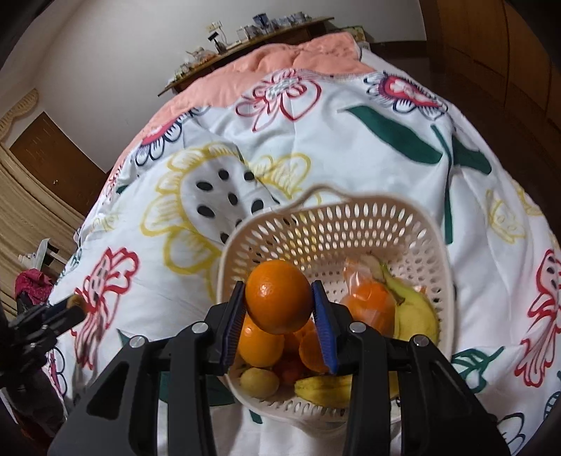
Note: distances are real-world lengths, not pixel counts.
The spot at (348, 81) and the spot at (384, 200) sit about 42.2 cm from each other.
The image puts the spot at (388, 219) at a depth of 15.0 cm.
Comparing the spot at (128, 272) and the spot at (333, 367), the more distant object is the spot at (128, 272).
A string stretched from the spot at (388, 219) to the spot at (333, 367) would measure 12.3 cm.
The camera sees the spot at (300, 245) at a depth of 19.5 cm.
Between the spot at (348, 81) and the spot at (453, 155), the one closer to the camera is the spot at (453, 155).
